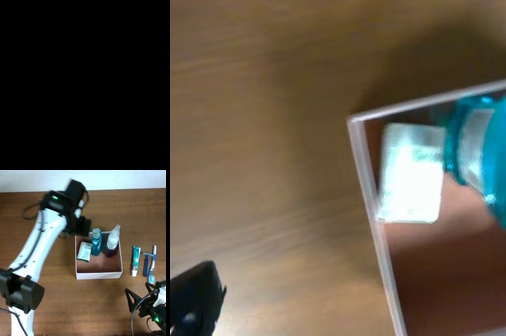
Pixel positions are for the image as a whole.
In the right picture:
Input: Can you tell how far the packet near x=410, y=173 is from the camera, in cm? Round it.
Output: 26 centimetres.
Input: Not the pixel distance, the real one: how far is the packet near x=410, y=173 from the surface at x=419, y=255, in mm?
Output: 95 millimetres.
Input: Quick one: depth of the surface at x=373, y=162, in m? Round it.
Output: 0.28 metres.
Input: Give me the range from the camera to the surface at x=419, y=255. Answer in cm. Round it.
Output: 30 centimetres.
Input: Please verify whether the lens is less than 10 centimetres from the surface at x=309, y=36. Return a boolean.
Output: False
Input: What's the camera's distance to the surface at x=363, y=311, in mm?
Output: 315 millimetres.
